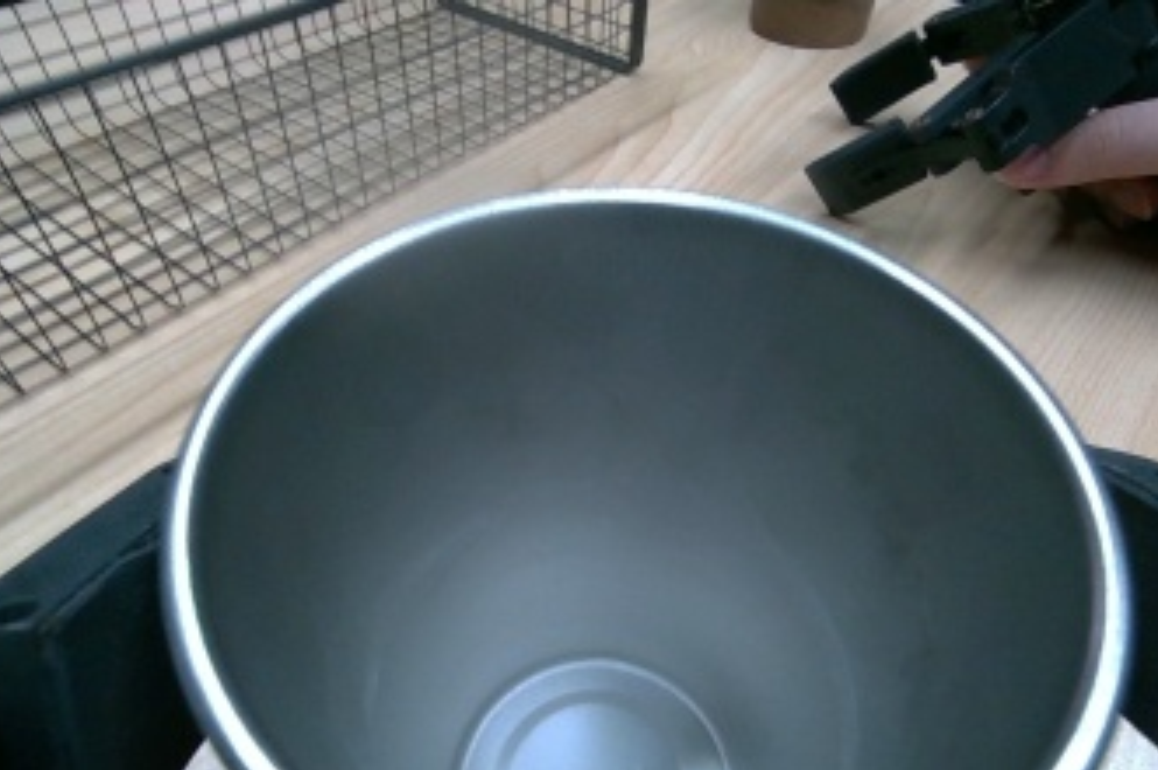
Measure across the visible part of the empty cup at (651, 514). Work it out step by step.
Real span ≈ 7.8 cm
Endpoints: (169, 514), (1114, 514)
Apparent span = 1114 − 169 = 945 px
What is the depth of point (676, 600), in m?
0.134
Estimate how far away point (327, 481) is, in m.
0.083
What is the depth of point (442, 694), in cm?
12.5
